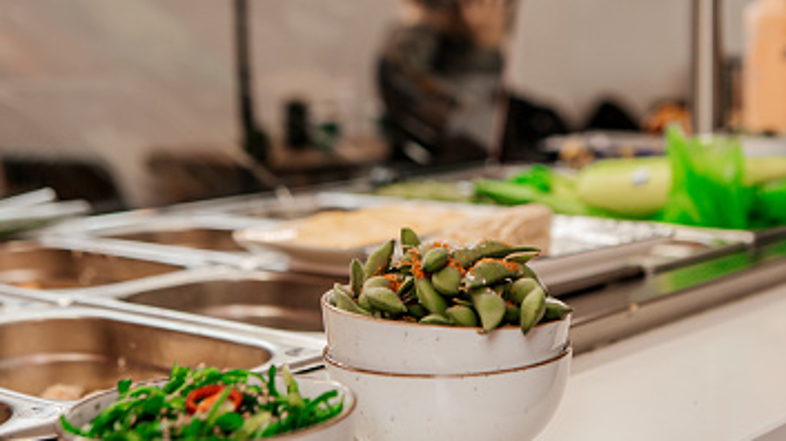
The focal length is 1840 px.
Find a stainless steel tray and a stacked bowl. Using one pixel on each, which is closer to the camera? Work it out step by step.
Stainless steel tray: pixel (237, 297), depth: about 151.1 cm
Stacked bowl: pixel (446, 388), depth: about 108.2 cm
Depths: 108.2 < 151.1
Answer: stacked bowl
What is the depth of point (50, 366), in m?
1.342
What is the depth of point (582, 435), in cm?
120.4
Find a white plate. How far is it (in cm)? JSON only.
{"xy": [341, 234], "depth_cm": 153.2}
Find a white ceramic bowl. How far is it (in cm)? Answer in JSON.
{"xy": [435, 344], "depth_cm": 108.3}
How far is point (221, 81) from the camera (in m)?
2.291
